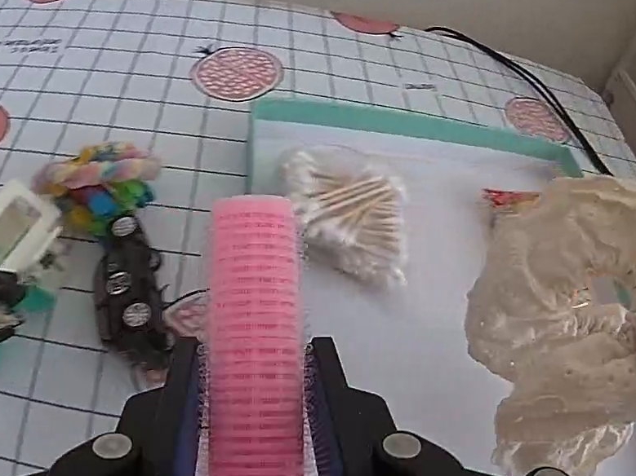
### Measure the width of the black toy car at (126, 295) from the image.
1 inch, roughly.

